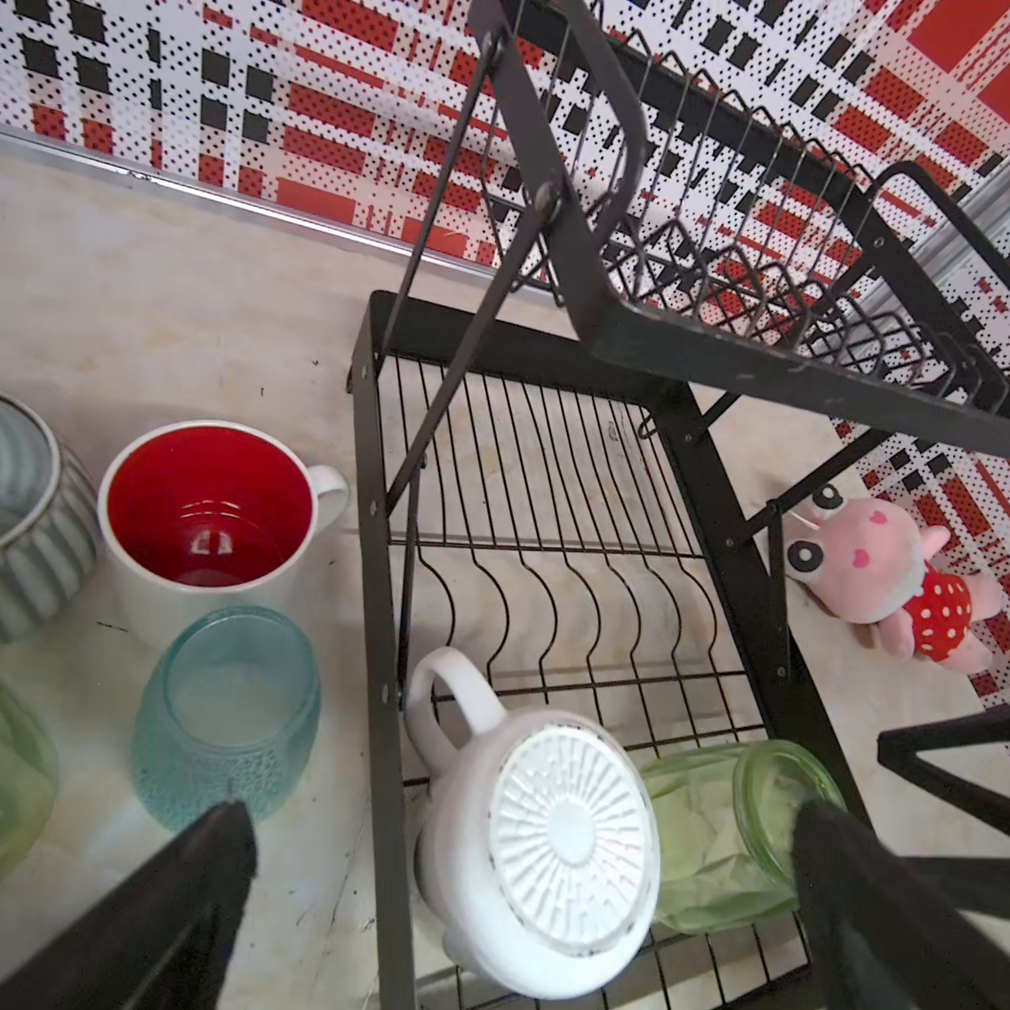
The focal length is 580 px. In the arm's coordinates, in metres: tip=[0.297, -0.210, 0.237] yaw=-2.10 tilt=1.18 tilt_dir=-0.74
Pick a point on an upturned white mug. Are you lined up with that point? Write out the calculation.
Upturned white mug: at (542, 845)
Going straight down, the gripper lands at: (293, 930)
Offset right in the picture ≈ 0.066 m
Offset up in the picture ≈ 0.019 m
Picture right, in the arm's axes = (cos(yaw), sin(yaw)) = (cos(-2.10), sin(-2.10)) = (-0.505, -0.863)
Picture up, in the arm's axes = (-sin(yaw), cos(yaw)) = (0.863, -0.505)
Move = offset right · picture right + offset up · picture up = 0.066 · (-0.505, -0.863) + 0.019 · (0.863, -0.505) = (-0.017, -0.067) m
New position = tip + move = (0.297, -0.210) + (-0.017, -0.067) = (0.280, -0.277) m
Distance to move = √((-0.017)² + (-0.067)²) = 0.069 m
Lined up (within 0.02 m)? 0.069 ≥ 0.02, so no
